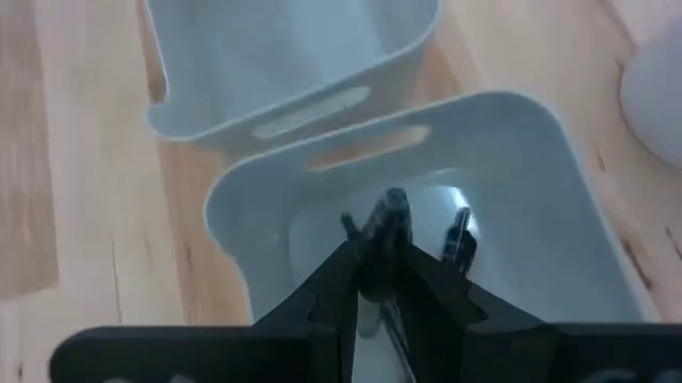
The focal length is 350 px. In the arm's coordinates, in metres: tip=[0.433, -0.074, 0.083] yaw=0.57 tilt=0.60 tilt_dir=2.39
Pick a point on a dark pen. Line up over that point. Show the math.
Dark pen: at (386, 230)
Going straight down, the gripper lands at: (375, 252)
Gap right in the image ≈ 0.005 m
Gap up in the image ≈ 0.004 m
Image right, in the arm's axes = (cos(yaw), sin(yaw)) = (cos(0.57), sin(0.57)) = (0.842, 0.540)
Image up, in the arm's axes = (-sin(yaw), cos(yaw)) = (-0.540, 0.842)
Move = gap right × image right + gap up × image up = 0.005 × (0.842, 0.540) + 0.004 × (-0.540, 0.842) = (0.002, 0.006) m
Target = tip + move = (0.433, -0.074) + (0.002, 0.006) = (0.435, -0.068) m
Distance to move = √(0.002² + 0.006²) = 0.006 m
Lined up before moving (within 0.02 m)? 0.006 < 0.02, so yes
